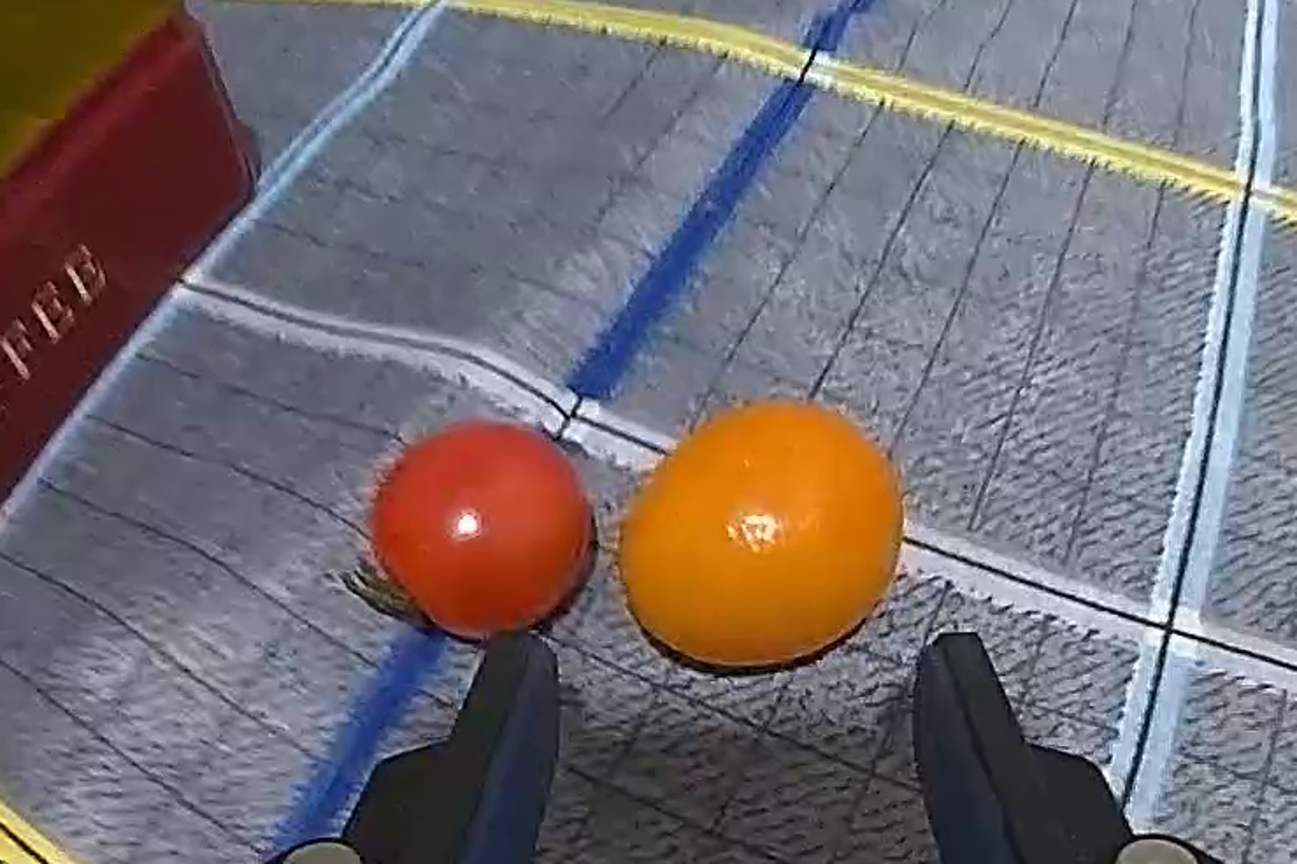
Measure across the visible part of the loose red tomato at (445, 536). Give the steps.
True span ≈ 3.3 cm
Opposite edges: (366, 554), (592, 504)
Span in pixels = √((592 - 366)² + (554 - 504)²) = 231 px
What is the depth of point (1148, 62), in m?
0.242
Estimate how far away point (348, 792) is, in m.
0.139
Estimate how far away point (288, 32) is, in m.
0.271
